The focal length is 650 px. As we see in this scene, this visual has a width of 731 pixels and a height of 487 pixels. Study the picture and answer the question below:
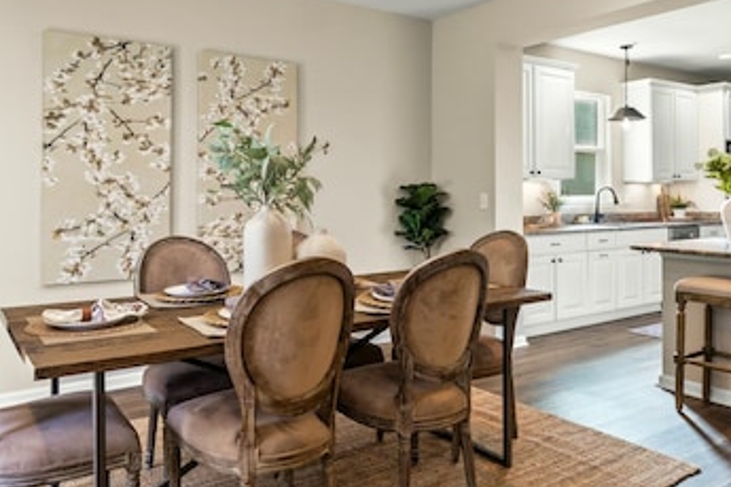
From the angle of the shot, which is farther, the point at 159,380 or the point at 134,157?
the point at 134,157

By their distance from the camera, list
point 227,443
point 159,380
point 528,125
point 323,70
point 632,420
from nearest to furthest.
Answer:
point 227,443 → point 159,380 → point 632,420 → point 323,70 → point 528,125

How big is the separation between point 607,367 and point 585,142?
2.96 metres

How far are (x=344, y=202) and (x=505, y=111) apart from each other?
1.48 metres

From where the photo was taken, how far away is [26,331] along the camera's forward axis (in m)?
2.17

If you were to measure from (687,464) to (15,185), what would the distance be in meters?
3.78

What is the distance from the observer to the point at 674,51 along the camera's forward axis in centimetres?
686

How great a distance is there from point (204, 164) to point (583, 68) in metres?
4.39

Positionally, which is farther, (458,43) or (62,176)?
(458,43)

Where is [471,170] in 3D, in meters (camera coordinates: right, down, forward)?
(0.86, -0.61, 5.36)

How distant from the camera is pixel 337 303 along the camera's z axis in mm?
2108

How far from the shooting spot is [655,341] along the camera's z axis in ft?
18.1

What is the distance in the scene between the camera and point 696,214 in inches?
302

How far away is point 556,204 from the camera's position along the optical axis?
6.65 metres

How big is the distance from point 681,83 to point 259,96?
5.41 meters

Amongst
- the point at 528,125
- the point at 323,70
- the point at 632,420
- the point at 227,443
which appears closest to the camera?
the point at 227,443

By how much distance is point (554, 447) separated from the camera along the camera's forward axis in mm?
3296

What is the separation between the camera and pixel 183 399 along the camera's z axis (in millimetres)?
2606

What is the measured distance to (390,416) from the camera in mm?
2474

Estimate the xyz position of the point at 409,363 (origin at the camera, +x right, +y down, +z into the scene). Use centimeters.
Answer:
(16, 42, 241)

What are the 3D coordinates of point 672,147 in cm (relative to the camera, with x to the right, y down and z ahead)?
(341, -109, 739)

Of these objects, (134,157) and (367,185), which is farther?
(367,185)

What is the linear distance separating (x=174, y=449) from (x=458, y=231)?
3573 millimetres
